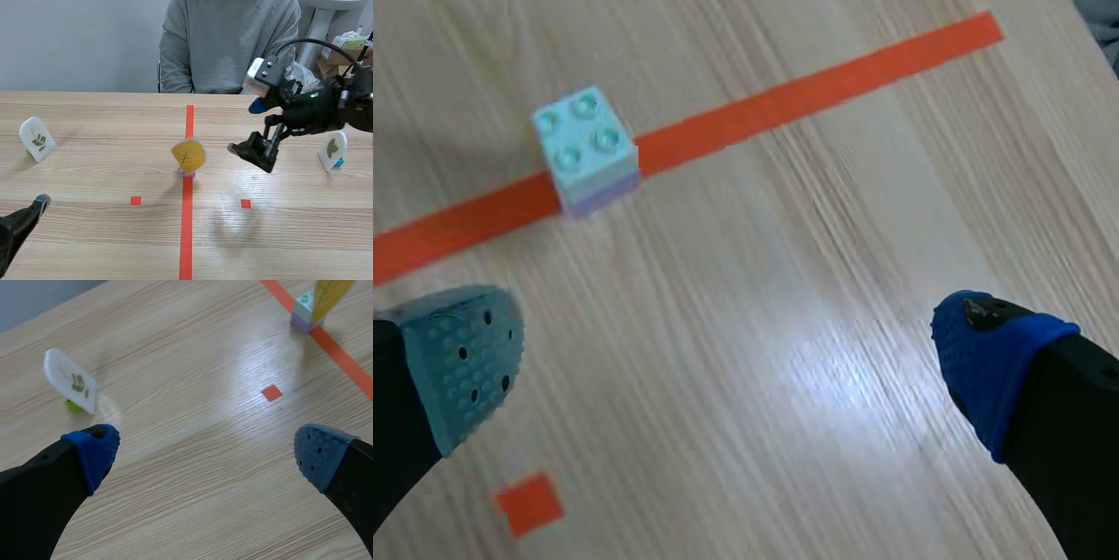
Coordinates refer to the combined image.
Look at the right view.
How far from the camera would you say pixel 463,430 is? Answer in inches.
around 3.9 in
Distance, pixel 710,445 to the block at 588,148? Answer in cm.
around 13.6 cm
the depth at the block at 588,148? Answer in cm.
around 20.9 cm
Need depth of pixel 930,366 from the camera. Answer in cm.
around 26.6 cm
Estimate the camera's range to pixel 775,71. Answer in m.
around 0.288 m
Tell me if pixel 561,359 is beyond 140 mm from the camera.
yes
